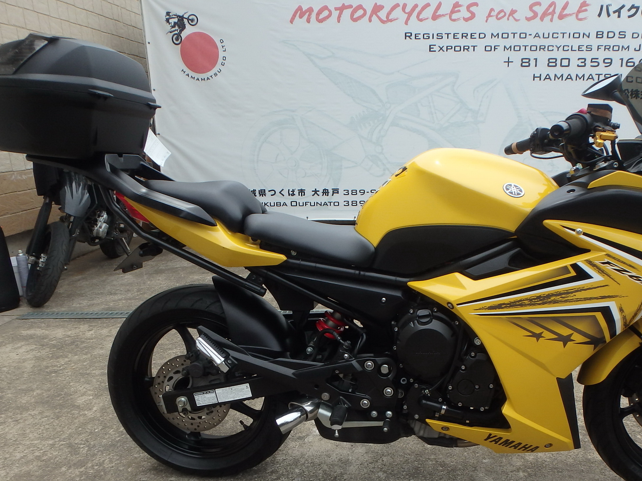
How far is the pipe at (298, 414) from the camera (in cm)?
158.2
